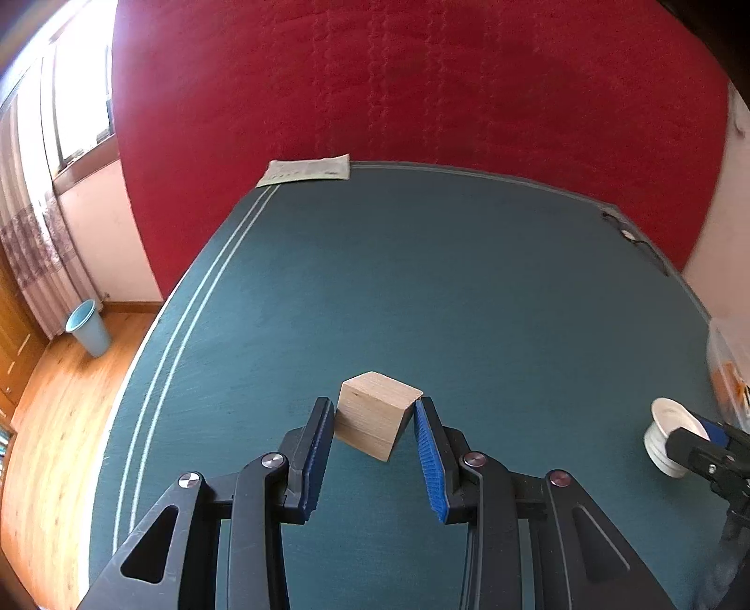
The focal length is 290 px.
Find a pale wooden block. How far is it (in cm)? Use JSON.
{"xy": [375, 418], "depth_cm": 11.3}
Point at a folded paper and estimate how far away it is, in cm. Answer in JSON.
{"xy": [307, 170], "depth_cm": 40.6}
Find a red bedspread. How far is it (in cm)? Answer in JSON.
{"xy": [422, 85], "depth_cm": 36.6}
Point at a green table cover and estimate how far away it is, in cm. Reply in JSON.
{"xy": [422, 282], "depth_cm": 23.8}
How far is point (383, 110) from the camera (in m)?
0.405
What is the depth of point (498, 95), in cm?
36.3
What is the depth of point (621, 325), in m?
0.213
